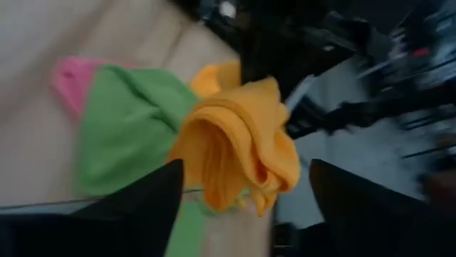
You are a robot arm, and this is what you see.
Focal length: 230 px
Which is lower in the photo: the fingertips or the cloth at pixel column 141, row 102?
the fingertips
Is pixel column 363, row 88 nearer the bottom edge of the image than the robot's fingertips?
no
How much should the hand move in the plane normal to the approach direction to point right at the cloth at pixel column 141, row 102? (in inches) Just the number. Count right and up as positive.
(-5.6, -0.8)
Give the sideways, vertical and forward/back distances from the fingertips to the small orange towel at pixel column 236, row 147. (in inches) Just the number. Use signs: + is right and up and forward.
(-0.2, 0.1, 0.9)
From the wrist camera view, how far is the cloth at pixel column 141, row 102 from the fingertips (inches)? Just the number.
10.9
